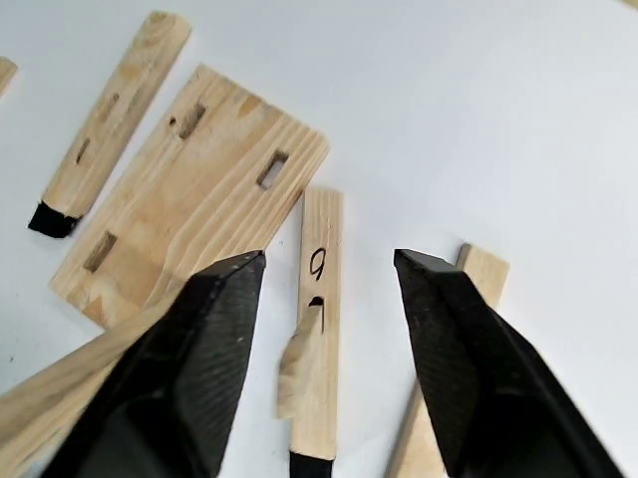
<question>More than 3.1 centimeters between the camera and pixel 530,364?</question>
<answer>yes</answer>
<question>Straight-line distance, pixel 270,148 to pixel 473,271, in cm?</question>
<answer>around 19.3 centimeters</answer>
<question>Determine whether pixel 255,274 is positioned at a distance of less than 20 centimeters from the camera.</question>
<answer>yes</answer>
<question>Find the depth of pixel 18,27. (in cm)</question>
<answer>around 33.6 centimeters</answer>
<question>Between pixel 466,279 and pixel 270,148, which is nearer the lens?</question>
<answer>pixel 466,279</answer>
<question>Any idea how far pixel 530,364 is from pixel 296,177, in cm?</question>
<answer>around 22.4 centimeters</answer>
